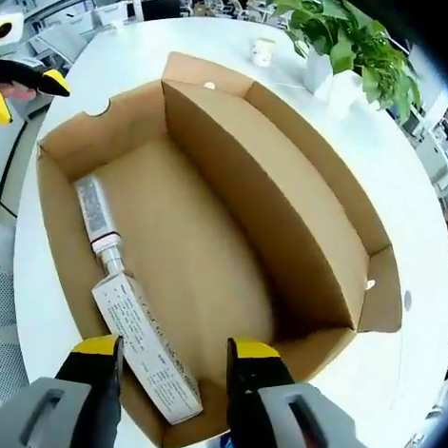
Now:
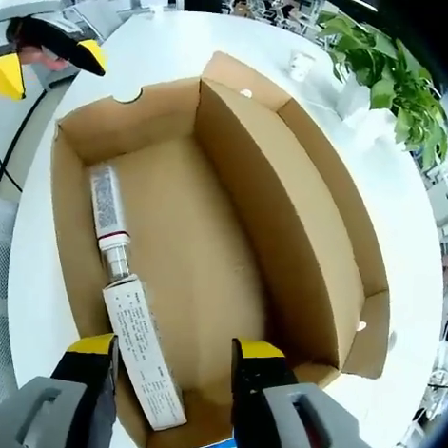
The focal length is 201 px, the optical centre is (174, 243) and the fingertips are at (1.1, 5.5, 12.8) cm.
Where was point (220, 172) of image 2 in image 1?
[199, 165]
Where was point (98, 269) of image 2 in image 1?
[95, 271]
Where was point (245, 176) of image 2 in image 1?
[221, 161]
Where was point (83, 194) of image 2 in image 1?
[72, 206]
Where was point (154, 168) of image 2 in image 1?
[135, 172]
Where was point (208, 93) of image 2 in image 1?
[172, 92]
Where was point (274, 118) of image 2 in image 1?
[242, 104]
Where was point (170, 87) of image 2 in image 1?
[135, 93]
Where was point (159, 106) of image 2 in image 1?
[128, 113]
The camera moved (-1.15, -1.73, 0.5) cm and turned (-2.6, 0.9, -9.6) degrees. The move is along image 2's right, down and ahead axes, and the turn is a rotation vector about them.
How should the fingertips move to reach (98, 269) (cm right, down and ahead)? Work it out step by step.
In image 1: (95, 271)
Lens distortion: small
Corrected for the turn = (95, 271) rotated by (2.6, -0.9, 9.6) degrees = (89, 248)
Disparity in y = 248 − 269 = -21 px
Pixels from centre = 248 − 243 = 5 px
Depth = (focal length × move down − pixels from centre × move ahead) ÷ disparity = (201 × (-1.73) − 5 × 0.5) ÷ (-21) = (-347.73 − 2.5) ÷ (-21) = -350.23 ÷ (-21) = 16.7 cm
Right of the camera ≈ -6.6 cm
Down from the camera ≈ 2.3 cm
From the fingertips = (right, down, depth) − fingertips = (-6.6, 2.3, 16.7) − (1.1, 5.5, 12.8) = (-7.7, -3.2, 3.9) cm
If I closed now, would that point be between the fingertips? no
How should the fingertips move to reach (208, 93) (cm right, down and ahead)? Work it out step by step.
In image 1: (172, 92)
Lens distortion: too large to triangulate
Estimated depth ≈ 15.6 cm
Right of the camera ≈ 3.4 cm
Down from the camera ≈ -14.8 cm
From the fingertips = (right, down, depth) − fingertips = (3.4, -14.8, 15.6) − (1.1, 5.5, 12.8) = (2.3, -20.3, 2.8) cm
If I closed now, would that point be between the fingertips? no
